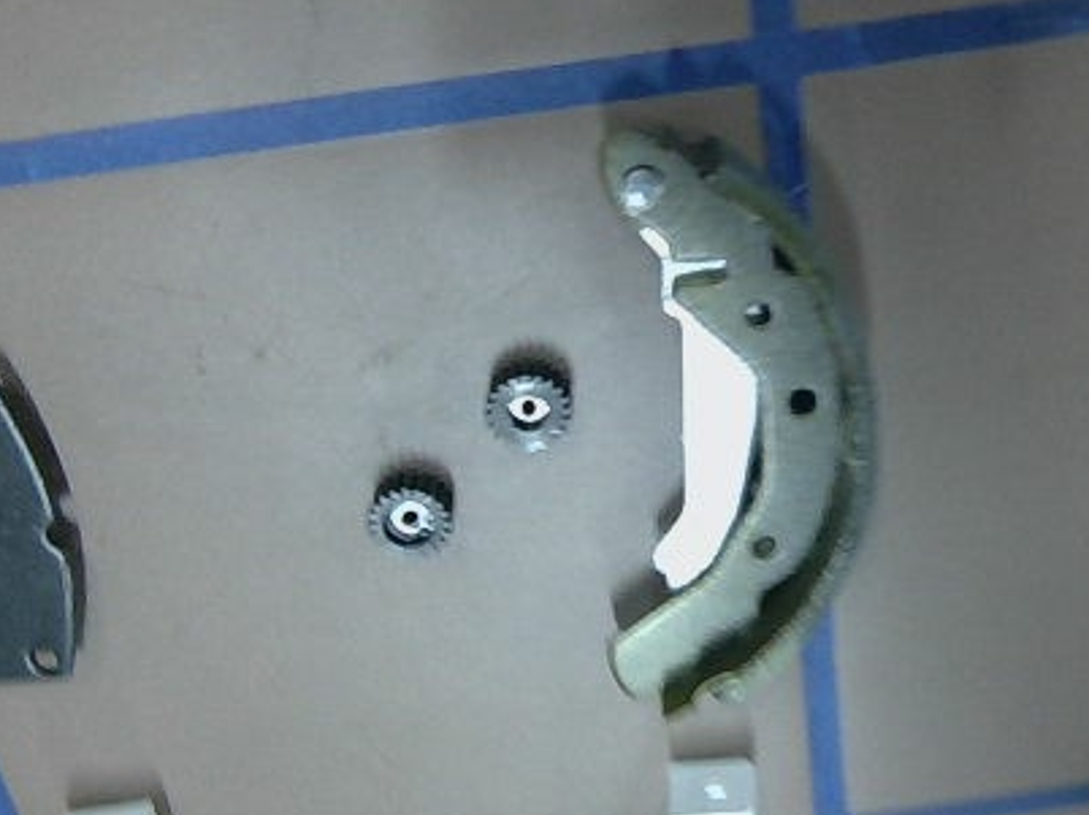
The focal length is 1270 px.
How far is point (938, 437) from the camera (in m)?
0.339
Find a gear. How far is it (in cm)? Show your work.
Position in the image: (529, 407)
Endpoints: (486, 411), (570, 411)
Apparent size = 570 - 486 = 84 px
Actual size: about 2.1 cm
Depth = focal length * actual size / apparent size = 1270 * 2.1 / 84 = 31.8 cm
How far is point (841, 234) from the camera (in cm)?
31.0
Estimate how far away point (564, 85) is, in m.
0.287
